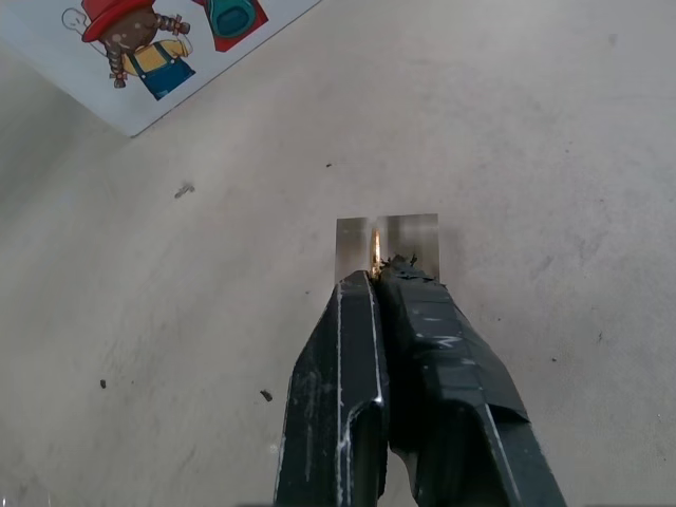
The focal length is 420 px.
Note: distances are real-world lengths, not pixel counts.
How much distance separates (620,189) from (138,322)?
0.16m

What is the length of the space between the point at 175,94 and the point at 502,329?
0.15m

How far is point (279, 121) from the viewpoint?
0.15 metres

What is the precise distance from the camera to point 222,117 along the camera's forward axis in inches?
6.30

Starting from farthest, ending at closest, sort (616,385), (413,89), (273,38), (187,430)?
(273,38)
(413,89)
(187,430)
(616,385)

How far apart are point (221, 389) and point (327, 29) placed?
13.9 centimetres

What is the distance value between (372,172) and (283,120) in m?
0.04

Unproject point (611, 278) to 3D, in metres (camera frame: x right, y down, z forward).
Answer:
(0.076, 0.007, 0.111)

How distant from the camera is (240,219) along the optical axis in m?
0.14

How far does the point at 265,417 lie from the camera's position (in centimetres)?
12.0

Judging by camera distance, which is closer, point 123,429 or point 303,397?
point 303,397

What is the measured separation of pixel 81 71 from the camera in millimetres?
143

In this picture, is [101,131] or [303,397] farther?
[101,131]

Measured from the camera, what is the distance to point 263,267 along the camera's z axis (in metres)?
0.14

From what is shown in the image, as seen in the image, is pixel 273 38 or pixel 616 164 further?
pixel 273 38

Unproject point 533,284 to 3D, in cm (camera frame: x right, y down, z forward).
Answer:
(5.7, 0.9, 11.4)

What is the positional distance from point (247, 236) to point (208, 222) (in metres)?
0.02

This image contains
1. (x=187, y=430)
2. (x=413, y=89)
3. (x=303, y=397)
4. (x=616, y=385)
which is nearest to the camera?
(x=303, y=397)

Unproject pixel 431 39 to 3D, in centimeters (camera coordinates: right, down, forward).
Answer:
(3.6, -7.8, 14.9)

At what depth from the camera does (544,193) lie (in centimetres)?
12.2

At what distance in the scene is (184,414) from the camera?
0.12 metres

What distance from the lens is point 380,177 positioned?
0.14m

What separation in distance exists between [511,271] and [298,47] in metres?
0.12
